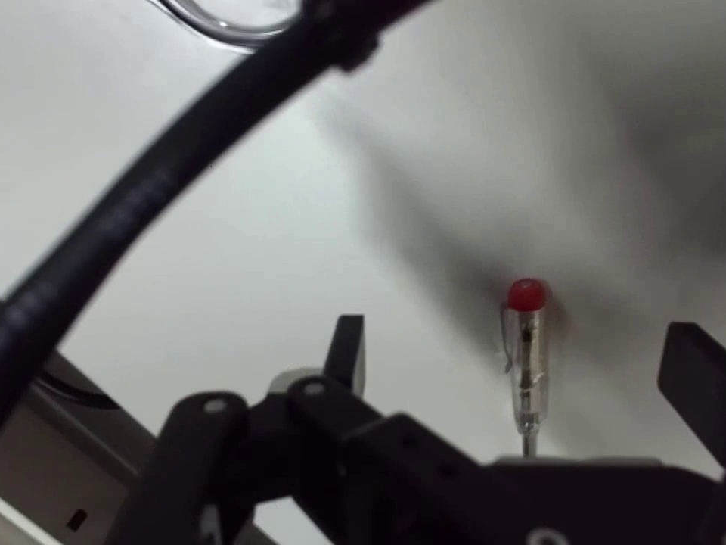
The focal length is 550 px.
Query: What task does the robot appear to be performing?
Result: Reaching for a small item
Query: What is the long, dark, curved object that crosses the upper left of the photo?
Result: It appears to be a black cable or hose.
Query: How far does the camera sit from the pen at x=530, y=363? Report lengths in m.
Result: 0.242
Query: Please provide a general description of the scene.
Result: A black gripper is positioned over a pale, smooth surface on which a slender, pen-like tool with a red end is lying. A dark cable crosses the upper left, and part of a clear, rounded object is visible at the top edge. Soft shadows fall across the right side of the surface.
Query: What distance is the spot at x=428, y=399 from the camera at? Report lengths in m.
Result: 0.267
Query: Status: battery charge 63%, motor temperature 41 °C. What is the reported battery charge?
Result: 63%
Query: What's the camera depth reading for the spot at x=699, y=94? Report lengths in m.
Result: 0.201
